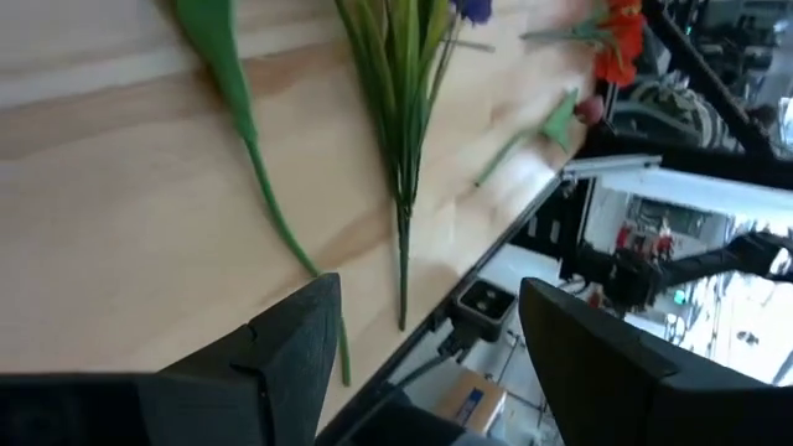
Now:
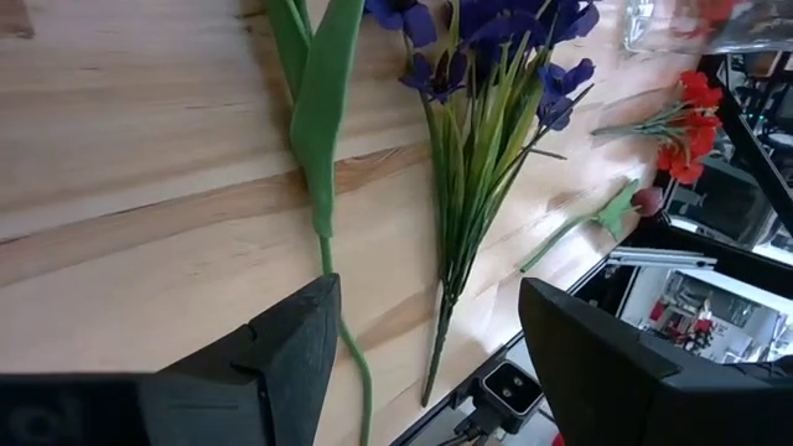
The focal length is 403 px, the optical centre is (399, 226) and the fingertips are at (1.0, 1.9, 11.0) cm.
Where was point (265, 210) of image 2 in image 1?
[176, 115]
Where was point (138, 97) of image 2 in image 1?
out of view
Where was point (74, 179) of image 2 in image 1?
out of view
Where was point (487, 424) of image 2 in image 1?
[467, 337]
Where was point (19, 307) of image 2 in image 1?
out of view
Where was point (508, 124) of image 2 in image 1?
[423, 7]
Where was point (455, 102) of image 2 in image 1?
out of view
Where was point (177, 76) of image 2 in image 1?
out of view
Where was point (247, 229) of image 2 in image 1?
[160, 138]
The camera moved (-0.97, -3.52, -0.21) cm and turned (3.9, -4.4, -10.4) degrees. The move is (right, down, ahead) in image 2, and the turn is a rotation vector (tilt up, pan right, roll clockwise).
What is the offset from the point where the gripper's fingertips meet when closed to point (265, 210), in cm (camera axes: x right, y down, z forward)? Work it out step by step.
Same point in image 1: (176, 115)
Lens distortion: small
Without the rotation = (176, 115) rotated by (-3.9, 4.4, 10.4) degrees = (238, 114)
Parallax in y = 114 − 210 = -96 px
Pixels from centre = 114 − 226 = -112 px
Depth = (focal length × move down − pixels from centre × move ahead) / parallax = (403 × (-3.52) − (-112) × (-0.21)) / (-96) = (-1418.56 − 23.52) / (-96) = -1442.08 / (-96) = 15.0 cm
Right of the camera = (x − centre x) × depth / focal length = (265 − 399) × 15.0 / 403 = -5.0 cm
Down from the camera = (y − centre y) × depth / focal length = (210 − 226) × 15.0 / 403 = -0.6 cm
From the fingertips = (right, down, depth) − fingertips = (-5.0, -0.6, 15.0) − (1.0, 1.9, 11.0) = (-6.0, -2.5, 4.0) cm
Would closing now pinch that exact spot? no
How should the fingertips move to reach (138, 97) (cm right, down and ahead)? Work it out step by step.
Same point in image 1: out of view, so can't triangulate
Estimated depth ≈ 10.6 cm
Right of the camera = (x − centre x) × depth / focal length = (138 − 399) × 10.6 / 403 = -6.9 cm
Down from the camera = (y − centre y) × depth / focal length = (97 − 226) × 10.6 / 403 = -3.4 cm
From the fingertips = (right, down, depth) − fingertips = (-6.9, -3.4, 10.6) − (1.0, 1.9, 11.0) = (-7.9, -5.3, -0.4) cm
Would closing now pinch that exact spot? no
